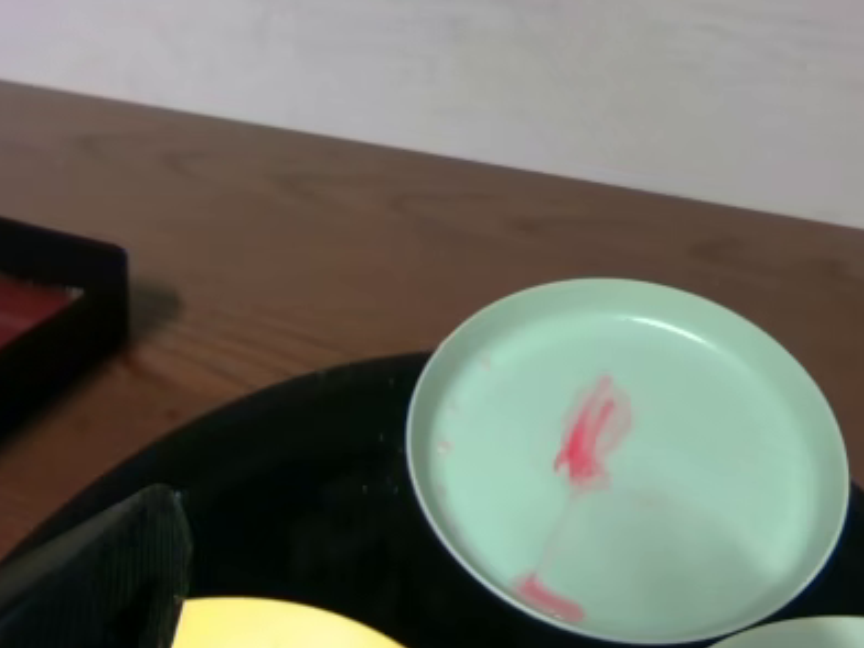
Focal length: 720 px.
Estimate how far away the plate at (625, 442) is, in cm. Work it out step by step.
True span ≈ 17.9 cm
Opposite edges: (410, 461), (845, 461)
Span in pixels = 845 − 410 = 435 px
Distance from the camera = focal length × true span / span in pixels = 720 × 17.9 / 435 = 29.6 cm
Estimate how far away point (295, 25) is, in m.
0.601
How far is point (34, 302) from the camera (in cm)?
39.4
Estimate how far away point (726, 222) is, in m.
0.586
